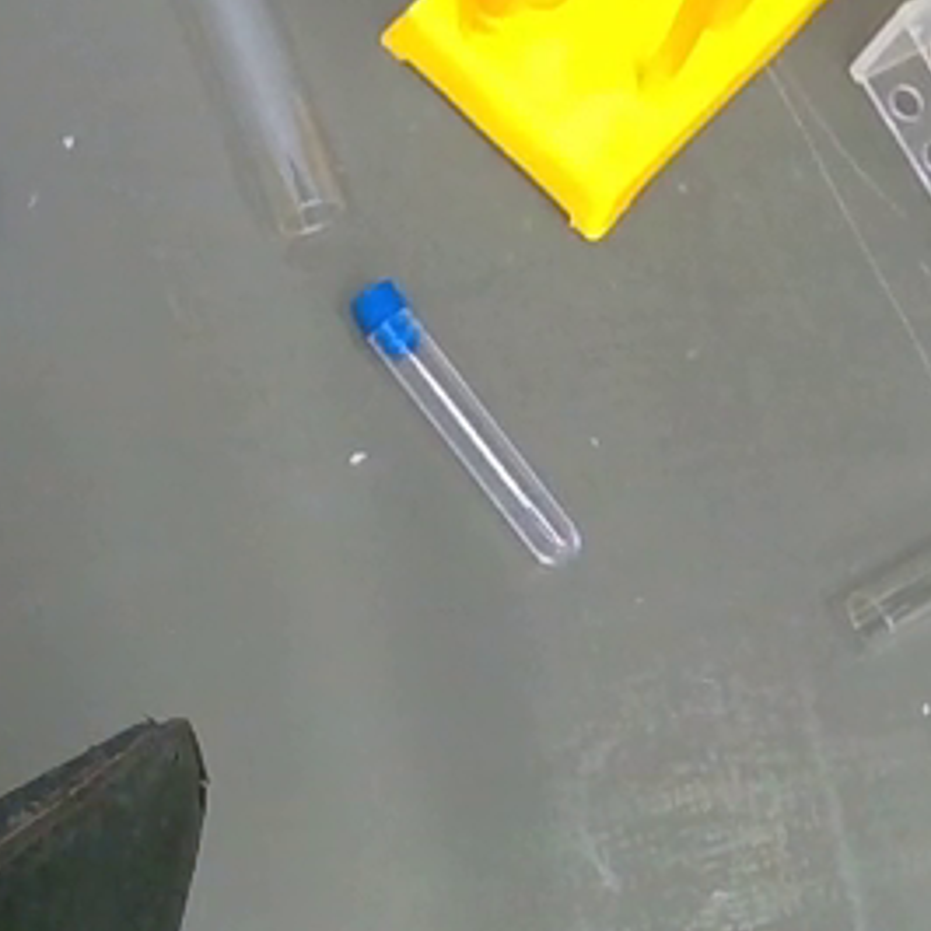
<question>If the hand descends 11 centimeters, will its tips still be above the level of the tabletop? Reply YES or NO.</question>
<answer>YES.</answer>
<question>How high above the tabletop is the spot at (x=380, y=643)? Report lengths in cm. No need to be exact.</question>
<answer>Around 0 centimeters.</answer>
